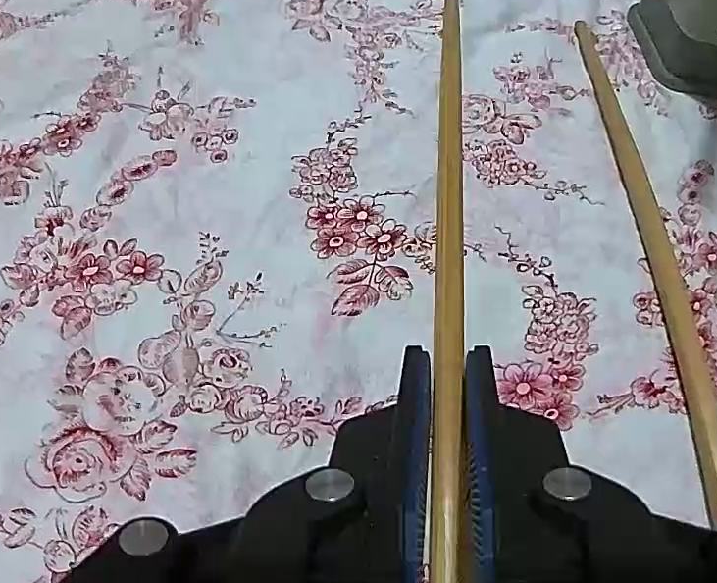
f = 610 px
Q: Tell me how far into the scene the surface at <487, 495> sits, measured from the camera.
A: ~78 millimeters
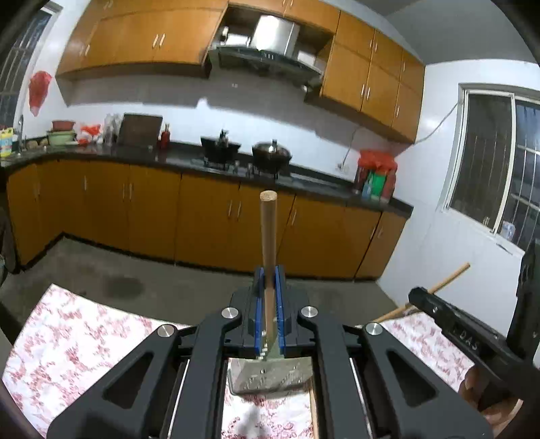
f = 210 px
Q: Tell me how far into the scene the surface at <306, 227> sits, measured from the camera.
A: ~1525 millimeters
